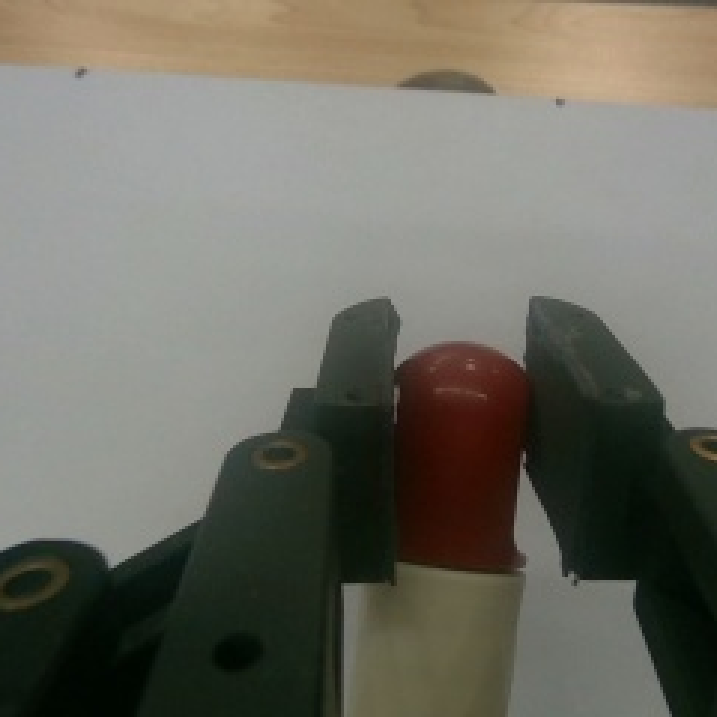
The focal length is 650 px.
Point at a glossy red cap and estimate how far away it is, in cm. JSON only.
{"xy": [461, 380], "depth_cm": 9.4}
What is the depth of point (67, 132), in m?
0.253
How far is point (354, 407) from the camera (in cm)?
7.7
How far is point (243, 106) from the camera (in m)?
0.257
